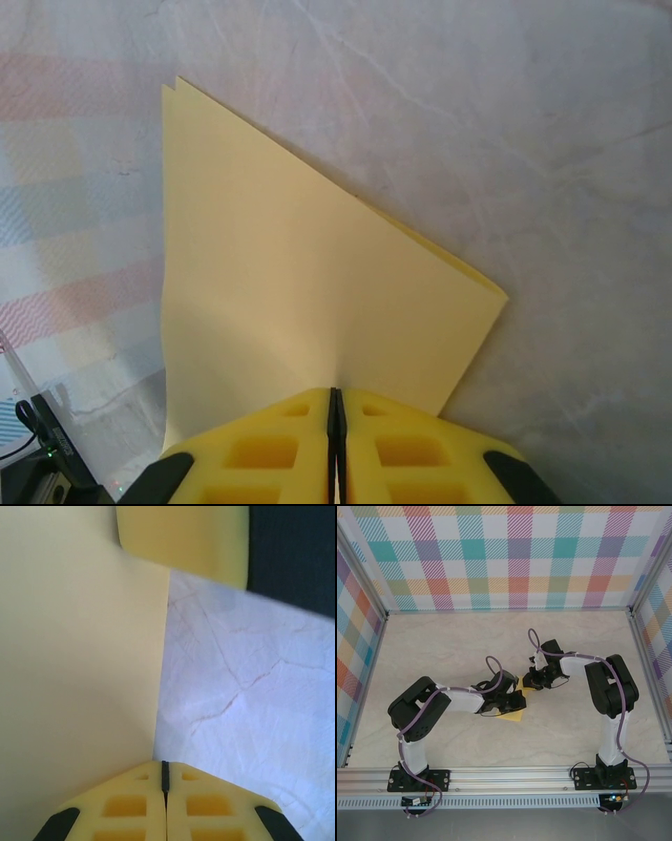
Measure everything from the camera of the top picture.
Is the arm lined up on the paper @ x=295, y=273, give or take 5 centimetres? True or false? True
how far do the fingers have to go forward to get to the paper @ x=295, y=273 13 millimetres
